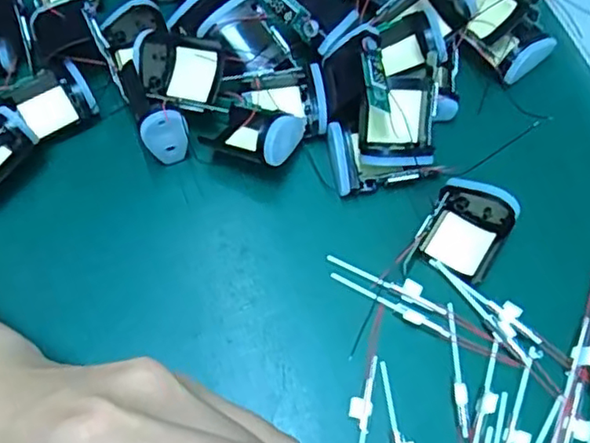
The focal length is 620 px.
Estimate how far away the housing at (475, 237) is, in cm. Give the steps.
Opposite edges: (495, 186), (447, 270)
True span ~ 4.5 cm
Span in the image = sqrt((495 - 447)**2 + (270 - 186)**2) = 97 px
Distance = focal length * true span / span in the image = 620 * 4.5 / 97 = 28.8 cm
